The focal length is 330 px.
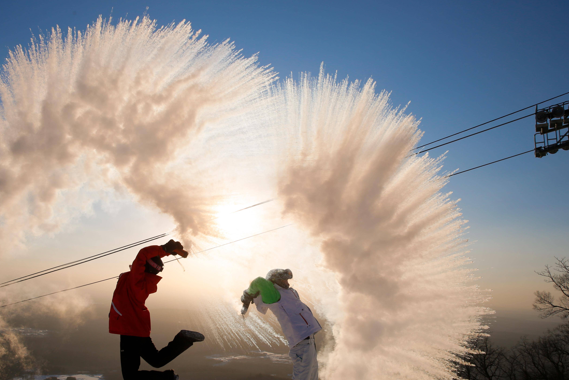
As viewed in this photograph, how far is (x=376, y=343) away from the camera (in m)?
8.03

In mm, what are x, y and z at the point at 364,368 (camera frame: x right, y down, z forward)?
(1904, 4374, 7783)

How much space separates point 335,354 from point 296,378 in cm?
366

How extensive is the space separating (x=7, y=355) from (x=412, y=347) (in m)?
58.7

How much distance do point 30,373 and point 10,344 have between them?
5.54 m

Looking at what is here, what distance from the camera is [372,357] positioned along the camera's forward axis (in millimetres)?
7912

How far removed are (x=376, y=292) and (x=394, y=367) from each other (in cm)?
180

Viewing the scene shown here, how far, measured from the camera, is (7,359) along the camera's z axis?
136ft

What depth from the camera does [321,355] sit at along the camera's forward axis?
8679mm

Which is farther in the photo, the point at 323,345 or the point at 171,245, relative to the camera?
the point at 323,345

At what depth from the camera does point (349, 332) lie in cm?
835

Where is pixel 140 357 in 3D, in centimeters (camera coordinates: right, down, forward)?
(-217, 254, 454)

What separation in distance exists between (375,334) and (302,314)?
11.8 feet

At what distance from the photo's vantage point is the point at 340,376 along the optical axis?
779cm

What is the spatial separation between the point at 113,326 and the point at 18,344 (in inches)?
2391

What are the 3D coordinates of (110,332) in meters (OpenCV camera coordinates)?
(-2.63, 2.17, 4.53)

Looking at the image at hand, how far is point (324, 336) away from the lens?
8888mm

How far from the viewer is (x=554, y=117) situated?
1152cm

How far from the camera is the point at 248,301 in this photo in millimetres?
5732

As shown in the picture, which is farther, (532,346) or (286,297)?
(532,346)

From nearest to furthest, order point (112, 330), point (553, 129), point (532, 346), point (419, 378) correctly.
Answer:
point (112, 330)
point (419, 378)
point (553, 129)
point (532, 346)

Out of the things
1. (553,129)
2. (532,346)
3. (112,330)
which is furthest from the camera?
(532,346)
